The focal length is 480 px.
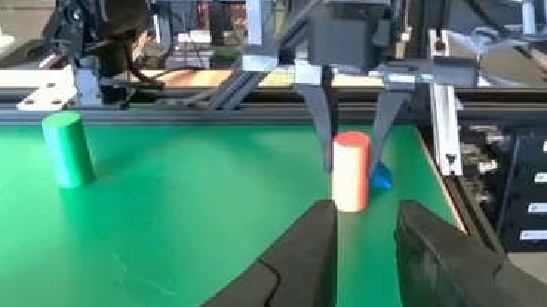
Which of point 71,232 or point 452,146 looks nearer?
point 71,232

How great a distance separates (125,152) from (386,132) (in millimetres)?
269

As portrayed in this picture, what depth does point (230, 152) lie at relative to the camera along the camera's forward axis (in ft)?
1.60

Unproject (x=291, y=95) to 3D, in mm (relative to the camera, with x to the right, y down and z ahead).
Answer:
(23, -69, 575)

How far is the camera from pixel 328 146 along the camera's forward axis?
0.39 meters

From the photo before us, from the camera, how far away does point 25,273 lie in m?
0.35

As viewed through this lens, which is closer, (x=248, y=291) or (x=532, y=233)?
(x=248, y=291)

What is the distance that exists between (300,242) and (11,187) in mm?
432

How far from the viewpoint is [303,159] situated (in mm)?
472

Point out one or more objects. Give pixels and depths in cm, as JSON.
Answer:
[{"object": "blue block", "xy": [378, 178], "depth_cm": 42.0}]

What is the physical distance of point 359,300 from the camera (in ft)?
1.01

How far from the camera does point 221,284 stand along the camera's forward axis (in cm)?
32.8

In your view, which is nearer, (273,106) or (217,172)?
(217,172)

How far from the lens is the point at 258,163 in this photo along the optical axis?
1.529 ft

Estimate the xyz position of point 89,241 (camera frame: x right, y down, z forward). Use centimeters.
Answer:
(-13.6, 6.5, 37.7)

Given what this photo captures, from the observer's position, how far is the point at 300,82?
0.36 m

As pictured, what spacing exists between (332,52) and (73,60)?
1.097 feet

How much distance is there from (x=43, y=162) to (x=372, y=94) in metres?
0.36
